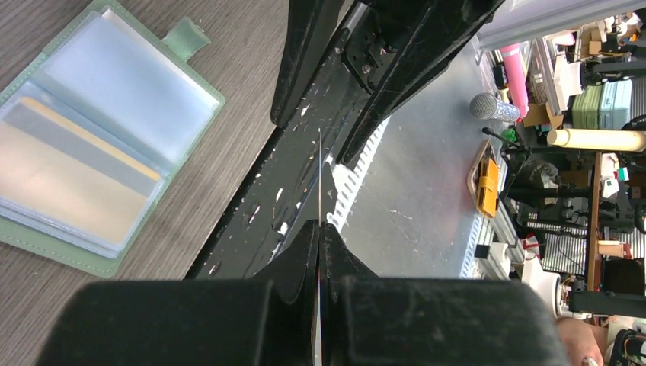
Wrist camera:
depth from camera for point column 458, row 254
In centimetres, please. Use a full sentence.
Point column 458, row 254 sits 60.8 cm from the camera.
depth from camera for point column 552, row 114
In centimetres, please. Use a full sentence.
Point column 552, row 114 sits 121.3 cm from the camera.
depth from camera for point column 81, row 132
In centimetres, please. Use a full sentence.
Point column 81, row 132 sits 20.2 cm from the camera.
depth from camera for point column 613, row 125
In centimetres, please. Use a full sentence.
Point column 613, row 125 sits 417.8 cm from the camera.
depth from camera for point column 526, row 277
In centimetres, please. Use a full sentence.
Point column 526, row 277 sits 79.9 cm from the camera.
